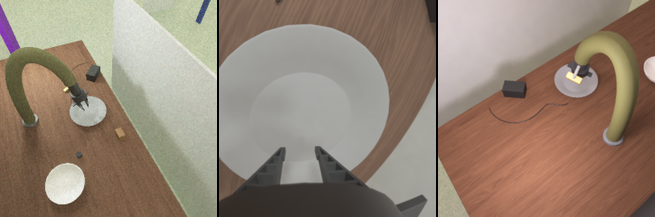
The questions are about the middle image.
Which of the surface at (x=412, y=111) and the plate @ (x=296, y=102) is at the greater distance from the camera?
the surface at (x=412, y=111)

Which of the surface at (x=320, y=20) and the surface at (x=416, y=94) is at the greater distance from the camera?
the surface at (x=416, y=94)

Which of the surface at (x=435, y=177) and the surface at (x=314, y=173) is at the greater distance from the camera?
the surface at (x=435, y=177)

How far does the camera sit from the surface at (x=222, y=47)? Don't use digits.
eleven centimetres

